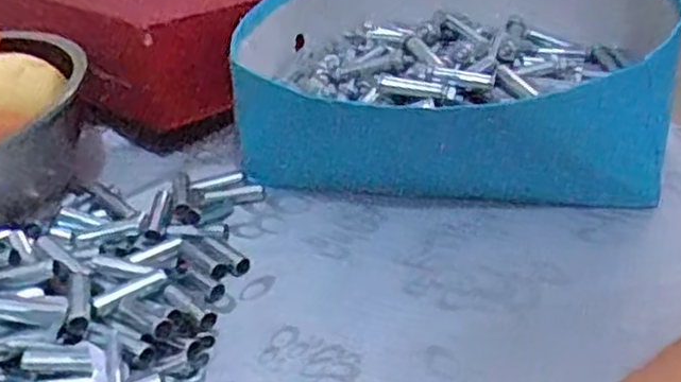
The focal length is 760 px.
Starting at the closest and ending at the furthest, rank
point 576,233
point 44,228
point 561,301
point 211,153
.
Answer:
point 561,301, point 576,233, point 44,228, point 211,153

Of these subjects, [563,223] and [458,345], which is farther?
[563,223]

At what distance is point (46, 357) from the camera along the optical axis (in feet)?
1.273

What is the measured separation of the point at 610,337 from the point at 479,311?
0.069 m

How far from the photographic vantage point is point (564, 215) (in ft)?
1.507

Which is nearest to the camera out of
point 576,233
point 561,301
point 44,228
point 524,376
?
point 524,376

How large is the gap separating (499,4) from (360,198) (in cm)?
21.8

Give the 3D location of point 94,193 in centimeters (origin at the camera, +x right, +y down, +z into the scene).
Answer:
(-16.5, 0.1, 53.6)

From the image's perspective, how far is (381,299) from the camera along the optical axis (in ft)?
1.406

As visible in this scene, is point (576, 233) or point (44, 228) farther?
point (44, 228)

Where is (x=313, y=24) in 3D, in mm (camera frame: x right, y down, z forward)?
(-22, -139, 640)

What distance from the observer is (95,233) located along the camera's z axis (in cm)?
49.0

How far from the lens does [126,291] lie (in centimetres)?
43.2

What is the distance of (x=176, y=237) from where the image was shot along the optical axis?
496 millimetres

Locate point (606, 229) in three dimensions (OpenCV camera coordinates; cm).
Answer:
(15.8, 2.3, 44.4)

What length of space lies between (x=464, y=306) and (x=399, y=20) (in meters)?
0.307

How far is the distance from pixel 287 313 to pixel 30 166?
0.204 m

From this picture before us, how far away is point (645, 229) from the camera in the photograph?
440mm

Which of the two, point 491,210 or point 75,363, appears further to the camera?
point 491,210

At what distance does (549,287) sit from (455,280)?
5.3cm

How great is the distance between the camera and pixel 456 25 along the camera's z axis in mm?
547

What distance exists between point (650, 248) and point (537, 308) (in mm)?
85

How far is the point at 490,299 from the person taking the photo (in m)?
0.411
